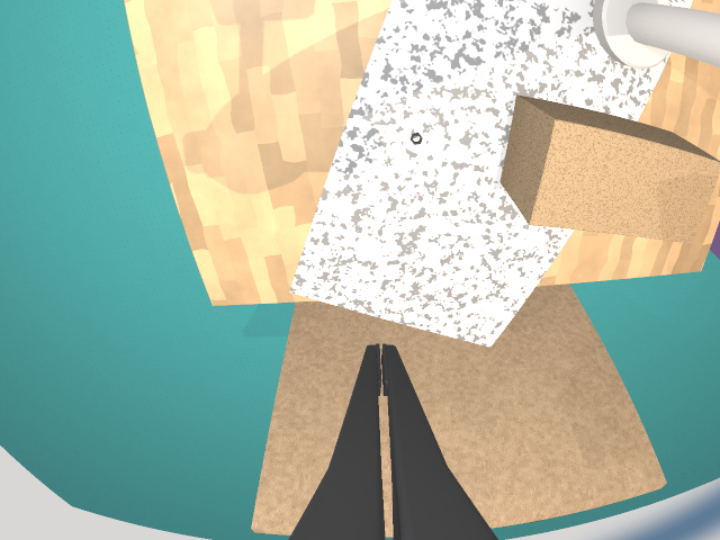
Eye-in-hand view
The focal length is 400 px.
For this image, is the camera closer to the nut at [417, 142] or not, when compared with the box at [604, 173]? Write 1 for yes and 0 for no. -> 0
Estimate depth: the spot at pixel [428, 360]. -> 31.4 inches
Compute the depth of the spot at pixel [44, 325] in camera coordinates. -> 68.6 inches
